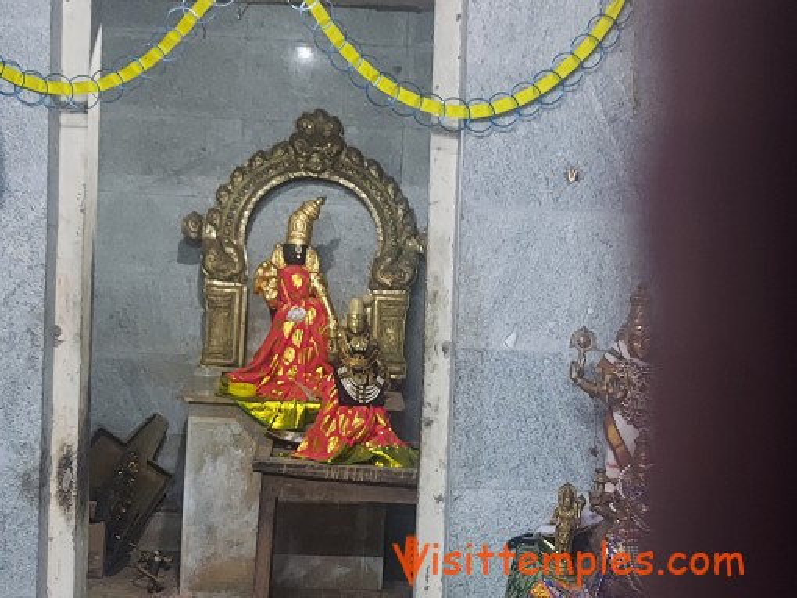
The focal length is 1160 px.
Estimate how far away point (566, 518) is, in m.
2.734
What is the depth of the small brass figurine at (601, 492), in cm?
262.1
